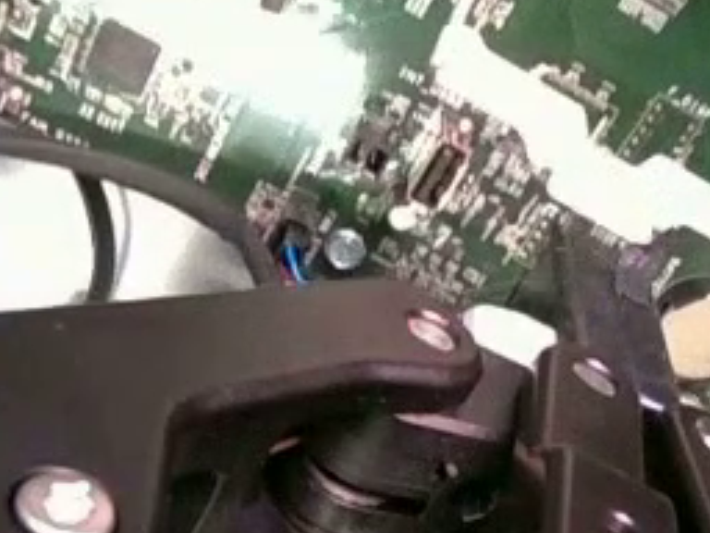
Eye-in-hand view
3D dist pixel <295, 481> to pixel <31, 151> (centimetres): 12.0
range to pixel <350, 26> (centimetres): 20.1
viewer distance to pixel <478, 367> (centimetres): 11.6
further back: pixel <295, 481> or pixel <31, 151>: pixel <31, 151>
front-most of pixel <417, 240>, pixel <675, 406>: pixel <675, 406>
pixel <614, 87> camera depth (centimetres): 20.1
